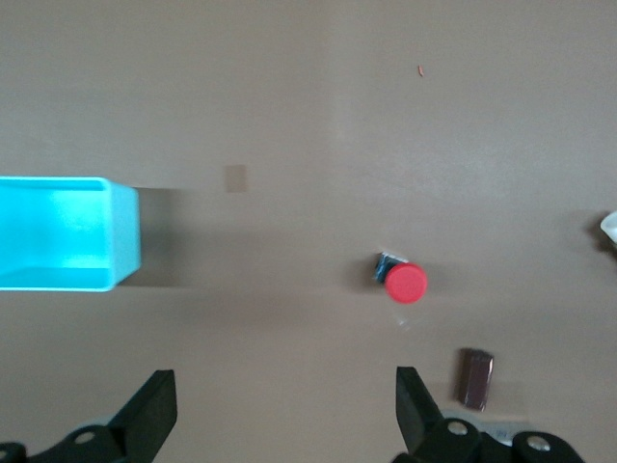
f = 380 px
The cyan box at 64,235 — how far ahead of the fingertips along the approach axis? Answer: 0.259 m ahead.
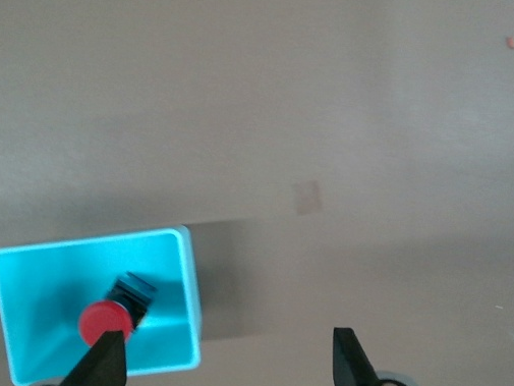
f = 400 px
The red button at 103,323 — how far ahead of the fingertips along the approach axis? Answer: 0.119 m ahead.
